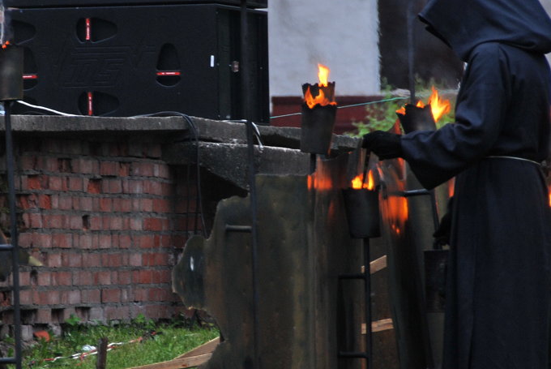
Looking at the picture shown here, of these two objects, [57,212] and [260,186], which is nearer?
[260,186]

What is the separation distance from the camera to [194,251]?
1017 centimetres

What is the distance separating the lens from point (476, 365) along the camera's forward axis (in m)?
10.3

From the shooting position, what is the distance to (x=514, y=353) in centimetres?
1024

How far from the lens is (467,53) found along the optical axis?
34.9ft

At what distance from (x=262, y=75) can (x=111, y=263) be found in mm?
3044

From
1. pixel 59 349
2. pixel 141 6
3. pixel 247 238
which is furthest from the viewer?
pixel 141 6

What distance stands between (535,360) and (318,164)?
1.15m

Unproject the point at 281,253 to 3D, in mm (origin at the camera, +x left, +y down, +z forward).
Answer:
(-23, 261, 10341)

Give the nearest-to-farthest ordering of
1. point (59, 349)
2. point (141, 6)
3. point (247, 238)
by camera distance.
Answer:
point (247, 238) → point (59, 349) → point (141, 6)

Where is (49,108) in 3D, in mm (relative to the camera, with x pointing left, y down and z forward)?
(1579, -533, 19087)

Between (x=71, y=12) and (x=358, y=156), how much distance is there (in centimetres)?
850

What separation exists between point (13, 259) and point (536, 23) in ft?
7.46

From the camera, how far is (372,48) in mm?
41096

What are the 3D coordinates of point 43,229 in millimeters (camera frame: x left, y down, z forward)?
(1398, 273, 16418)

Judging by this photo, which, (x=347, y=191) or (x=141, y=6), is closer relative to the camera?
(x=347, y=191)

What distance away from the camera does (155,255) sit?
18.2 meters

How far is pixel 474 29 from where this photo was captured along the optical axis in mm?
10630

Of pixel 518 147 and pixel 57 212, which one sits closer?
pixel 518 147

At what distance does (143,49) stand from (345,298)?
27.2 ft

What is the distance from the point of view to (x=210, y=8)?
18528mm

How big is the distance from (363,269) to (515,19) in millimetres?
1443

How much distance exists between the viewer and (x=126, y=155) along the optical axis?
1787 cm
